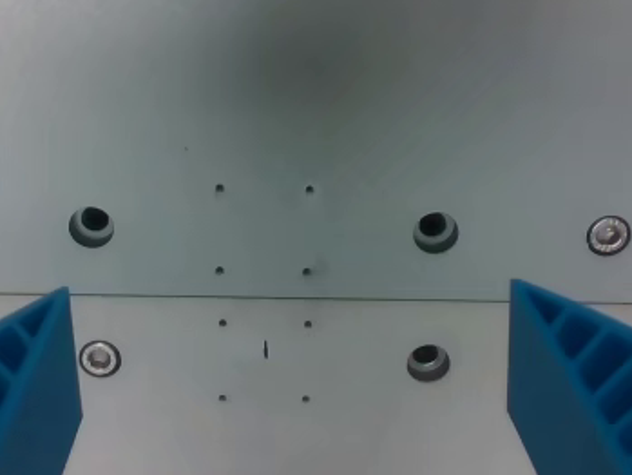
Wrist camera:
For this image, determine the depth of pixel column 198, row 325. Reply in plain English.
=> It's roughly 0.468 meters from the lens.
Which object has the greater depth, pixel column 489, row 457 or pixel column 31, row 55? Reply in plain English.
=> Pixel column 489, row 457 is further away.
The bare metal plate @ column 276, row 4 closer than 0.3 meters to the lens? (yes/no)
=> No
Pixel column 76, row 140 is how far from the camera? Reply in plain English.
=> Maybe 0.432 meters.
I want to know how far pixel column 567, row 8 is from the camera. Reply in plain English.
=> Roughly 0.420 meters.
